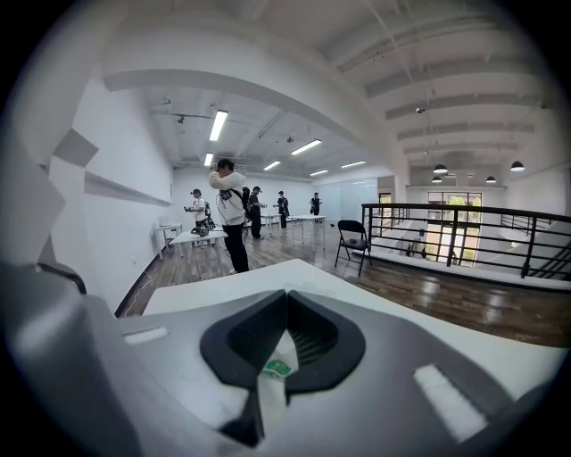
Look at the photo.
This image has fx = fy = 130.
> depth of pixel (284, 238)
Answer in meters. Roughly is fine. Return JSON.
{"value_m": 4.06}
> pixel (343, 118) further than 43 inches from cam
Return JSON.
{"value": true}
